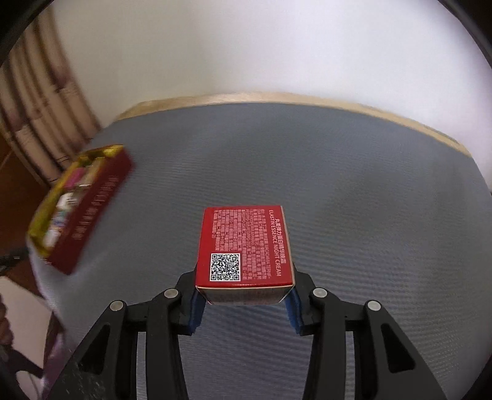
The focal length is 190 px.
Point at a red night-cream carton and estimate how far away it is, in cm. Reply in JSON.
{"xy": [244, 246], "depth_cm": 9.2}
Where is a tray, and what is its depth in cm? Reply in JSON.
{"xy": [92, 215], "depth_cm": 22.6}
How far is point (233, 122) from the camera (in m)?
0.330
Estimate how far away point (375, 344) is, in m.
0.042
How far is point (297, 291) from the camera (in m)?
0.081
